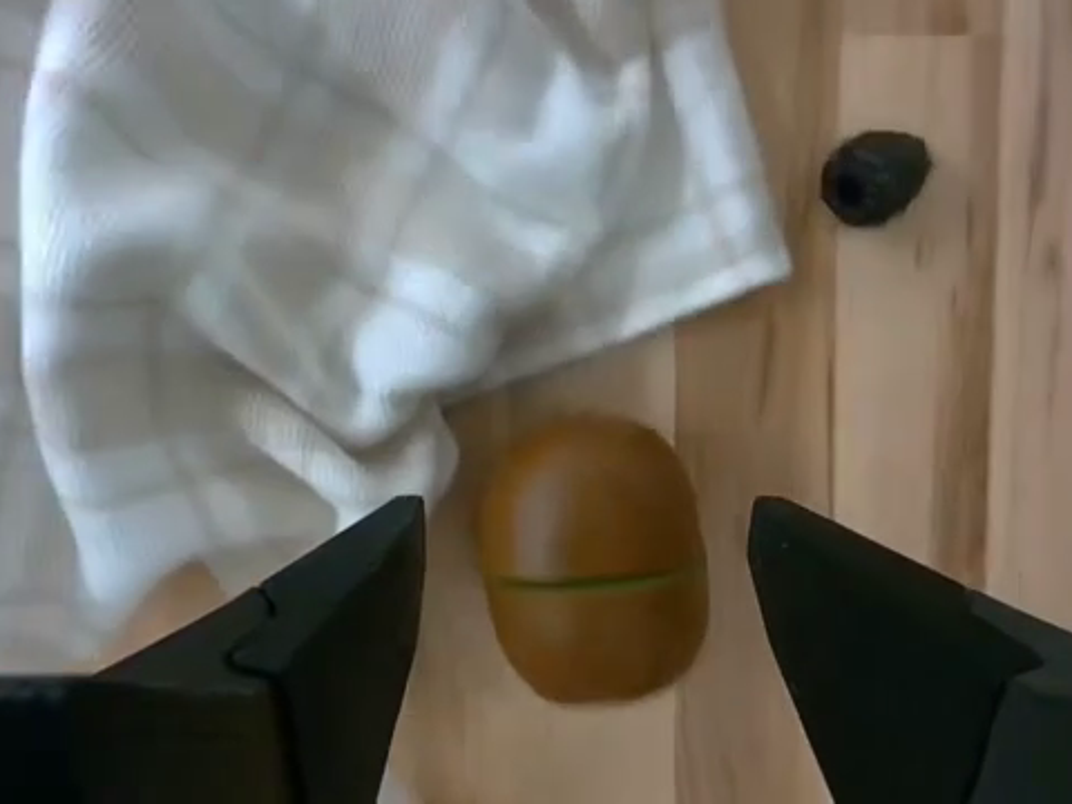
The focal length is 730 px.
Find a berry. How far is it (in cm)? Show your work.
Pixel: (874, 177)
Endpoints: (834, 215), (914, 134)
Span in the image = sqrt((914 - 834)^2 + (215 - 134)^2) = 114 px
Physical span ≈ 2.7 cm
Depth = focal length * physical span / span in the image = 730 * 2.7 / 114 = 17.3 cm
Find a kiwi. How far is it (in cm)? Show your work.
Pixel: (590, 557)
Endpoints: (574, 416), (609, 700)
Span in the image = sqrt((609 - 574)^2 + (700 - 416)^2) = 286 px
Physical span ≈ 6.2 cm
Depth = focal length * physical span / span in the image = 730 * 6.2 / 286 = 15.8 cm
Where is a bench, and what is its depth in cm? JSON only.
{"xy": [1068, 336], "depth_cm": 19.8}
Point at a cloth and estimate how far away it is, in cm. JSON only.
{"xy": [264, 266], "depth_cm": 15.1}
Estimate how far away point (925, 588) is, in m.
0.08
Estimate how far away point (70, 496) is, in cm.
13.9
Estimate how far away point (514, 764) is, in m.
0.20
